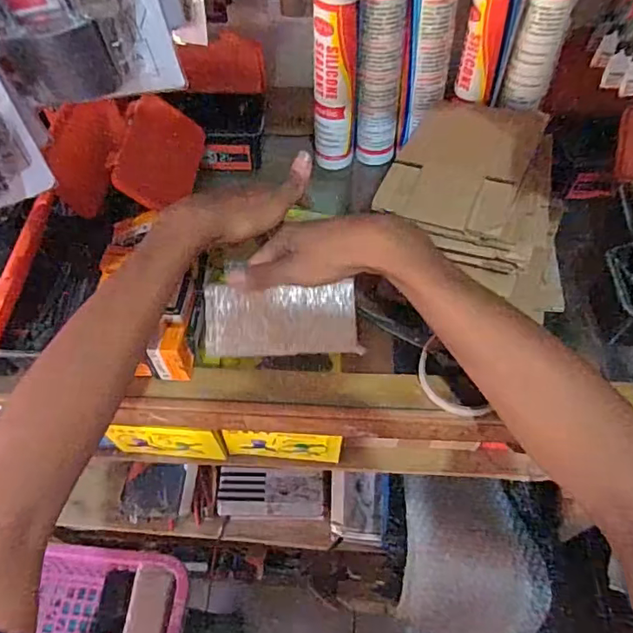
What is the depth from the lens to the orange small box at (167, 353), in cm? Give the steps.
Edges: (164, 317), (164, 380)
Real span parallel to the image plane ≈ 5.8 cm
Span in the image = 380 − 317 = 63 px
Focal length ≈ 520 px
Depth = focal length × real span ÷ span in the image = 520 × 5.8 ÷ 63 = 47.9 cm
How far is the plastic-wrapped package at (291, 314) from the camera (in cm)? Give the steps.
Edges: (204, 318), (356, 316)
Real span parallel to the image plane ≈ 13.2 cm
Span in the image = √((356 − 204)² + (318 − 316)²) = 152 px
Depth = focal length × real span ÷ span in the image = 520 × 13.2 ÷ 152 = 45.2 cm
